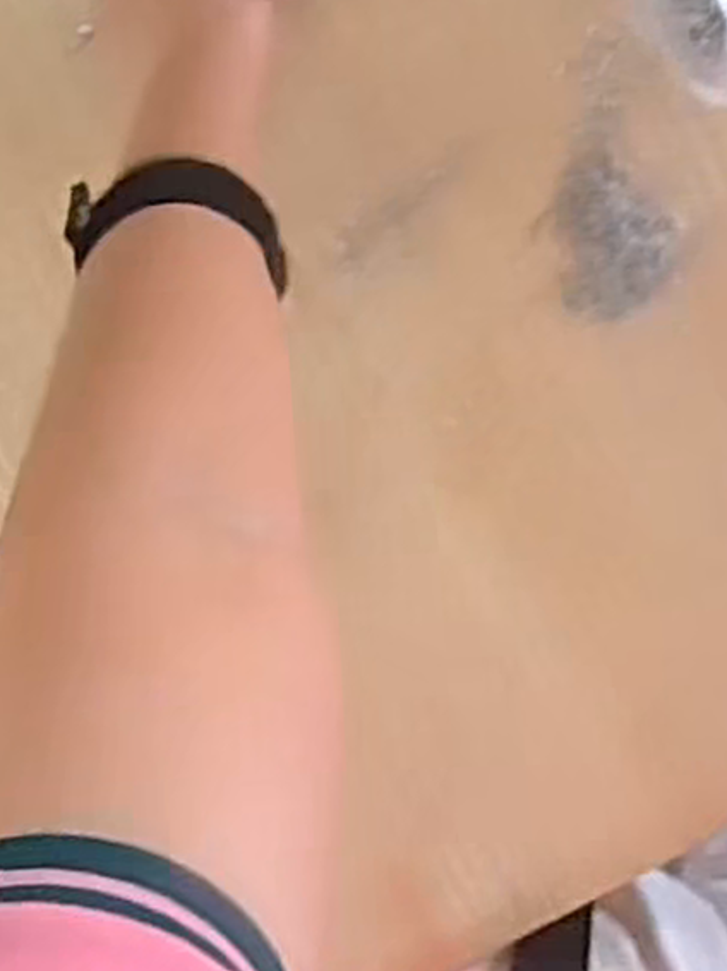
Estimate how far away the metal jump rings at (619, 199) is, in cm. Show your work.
Edge pixels: (594, 42), (642, 312)
True size: about 11.3 cm
Apparent size = sqrt((642 - 594)^2 + (312 - 42)^2) = 274 px
Focal length: about 1320 px
Depth = focal length * true size / apparent size = 1320 * 11.3 / 274 = 54.4 cm
